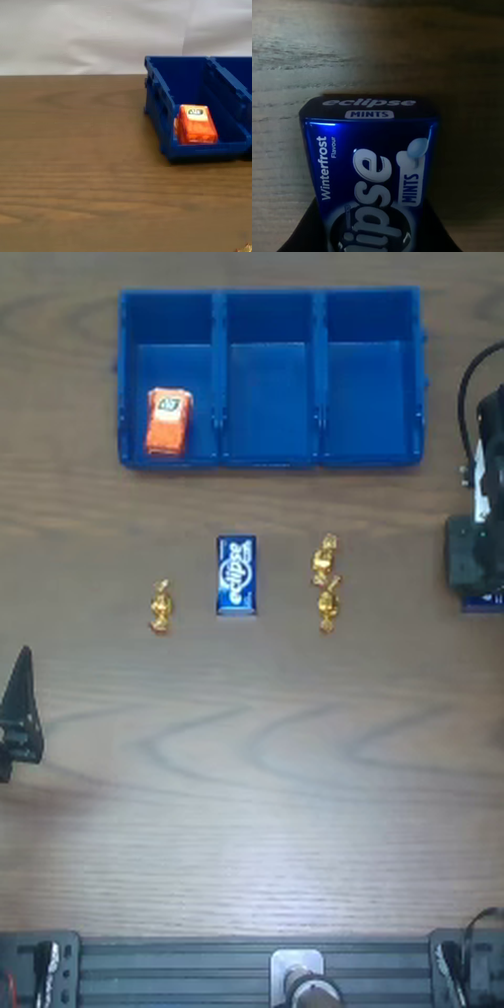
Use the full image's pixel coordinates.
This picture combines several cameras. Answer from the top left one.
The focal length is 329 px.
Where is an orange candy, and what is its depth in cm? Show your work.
Location: (195, 125)
Edge pixels: (175, 124), (214, 124)
Size in the image = 214 - 175 = 39 px
Real size ≈ 4.6 cm
Distance from the camera = focal length × real size / size in the image = 329 × 4.6 / 39 = 38.8 cm
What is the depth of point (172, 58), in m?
0.473
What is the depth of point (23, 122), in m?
0.473
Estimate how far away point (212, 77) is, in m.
0.460
